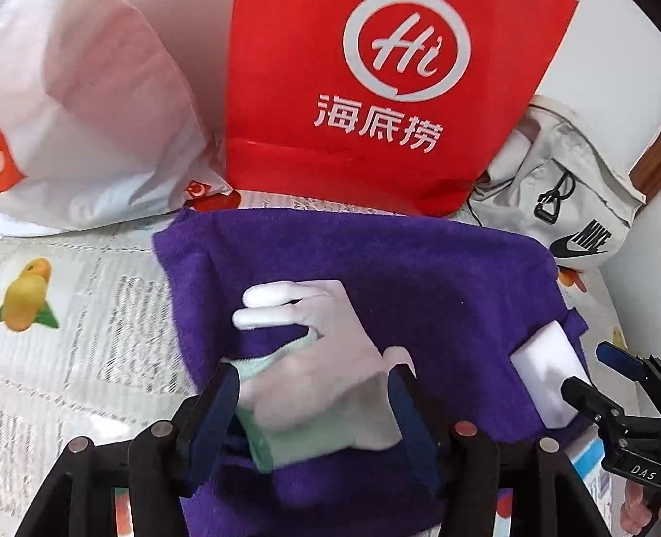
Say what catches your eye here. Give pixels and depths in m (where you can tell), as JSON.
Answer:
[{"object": "green cuff", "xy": [304, 437], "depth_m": 0.130}, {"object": "grey Nike bag", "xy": [565, 197], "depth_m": 0.251}, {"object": "purple towel", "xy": [368, 270], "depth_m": 0.230}, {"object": "white plastic bag", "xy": [73, 113]}, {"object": "red paper bag", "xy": [368, 74], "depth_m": 0.170}, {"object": "white sponge block", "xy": [548, 369], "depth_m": 0.187}]

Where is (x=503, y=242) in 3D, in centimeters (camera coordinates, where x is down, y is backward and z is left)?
(-2.8, -26.7, -17.3)

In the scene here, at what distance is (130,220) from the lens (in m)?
0.206

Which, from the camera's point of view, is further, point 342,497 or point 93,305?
point 93,305

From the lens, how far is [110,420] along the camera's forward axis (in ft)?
0.417

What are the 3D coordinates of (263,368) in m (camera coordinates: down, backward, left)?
(0.053, -0.152, 0.036)

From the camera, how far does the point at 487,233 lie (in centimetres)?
26.0

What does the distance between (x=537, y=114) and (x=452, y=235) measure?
16.0 cm

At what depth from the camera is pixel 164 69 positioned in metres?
0.145

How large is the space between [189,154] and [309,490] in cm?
24.8

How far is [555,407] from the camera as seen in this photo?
0.174 metres

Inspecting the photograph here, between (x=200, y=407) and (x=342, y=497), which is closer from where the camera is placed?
(x=200, y=407)

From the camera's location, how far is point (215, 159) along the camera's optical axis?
23.9 centimetres

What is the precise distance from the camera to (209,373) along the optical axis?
0.135 meters

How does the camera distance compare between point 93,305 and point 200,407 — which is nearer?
point 200,407

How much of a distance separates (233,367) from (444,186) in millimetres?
234

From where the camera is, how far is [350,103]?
19.0 centimetres

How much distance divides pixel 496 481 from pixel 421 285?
19.5 cm
